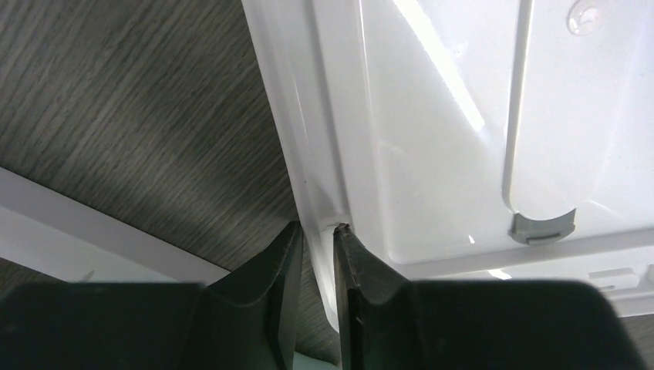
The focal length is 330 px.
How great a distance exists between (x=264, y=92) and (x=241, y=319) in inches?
3.90

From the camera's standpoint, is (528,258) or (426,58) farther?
(528,258)

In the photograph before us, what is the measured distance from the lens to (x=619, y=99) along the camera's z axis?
0.418 ft

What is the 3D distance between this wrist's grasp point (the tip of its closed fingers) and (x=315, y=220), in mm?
7

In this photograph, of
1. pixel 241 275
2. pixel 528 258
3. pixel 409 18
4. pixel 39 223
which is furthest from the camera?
pixel 528 258

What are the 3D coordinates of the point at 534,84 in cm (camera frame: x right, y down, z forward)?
(8.0, -3.9, 12.4)

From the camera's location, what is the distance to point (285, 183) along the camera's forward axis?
148 millimetres

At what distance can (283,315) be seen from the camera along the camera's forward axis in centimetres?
7.6

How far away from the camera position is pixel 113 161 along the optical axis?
0.461ft

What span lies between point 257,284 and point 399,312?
0.05 m

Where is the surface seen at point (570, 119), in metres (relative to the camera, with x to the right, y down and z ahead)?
(0.098, -0.028, 0.131)

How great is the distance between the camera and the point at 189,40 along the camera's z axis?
117 mm

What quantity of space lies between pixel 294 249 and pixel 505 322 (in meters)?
0.09

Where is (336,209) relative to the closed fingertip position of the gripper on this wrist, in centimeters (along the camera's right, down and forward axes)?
(0.9, -0.9, 0.4)

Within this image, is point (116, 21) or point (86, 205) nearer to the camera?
point (116, 21)

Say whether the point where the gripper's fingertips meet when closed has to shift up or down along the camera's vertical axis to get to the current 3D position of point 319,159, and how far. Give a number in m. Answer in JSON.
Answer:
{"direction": "up", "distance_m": 0.030}

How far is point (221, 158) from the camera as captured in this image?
14.1 cm

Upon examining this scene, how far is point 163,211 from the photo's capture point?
0.15m

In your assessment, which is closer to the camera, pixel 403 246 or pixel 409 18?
pixel 409 18

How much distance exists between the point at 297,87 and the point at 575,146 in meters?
0.12

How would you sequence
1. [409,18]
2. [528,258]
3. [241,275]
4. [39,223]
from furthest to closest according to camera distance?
[528,258] > [39,223] > [409,18] > [241,275]

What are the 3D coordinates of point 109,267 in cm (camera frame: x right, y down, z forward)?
(-9.4, 3.5, 14.6)

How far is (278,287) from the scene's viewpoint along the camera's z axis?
77 mm

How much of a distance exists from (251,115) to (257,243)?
0.07 metres

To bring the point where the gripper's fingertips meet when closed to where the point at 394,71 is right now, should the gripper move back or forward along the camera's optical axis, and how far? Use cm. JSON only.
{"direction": "back", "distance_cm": 2.8}

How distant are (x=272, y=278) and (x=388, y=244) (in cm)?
9.4

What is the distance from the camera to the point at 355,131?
134 mm
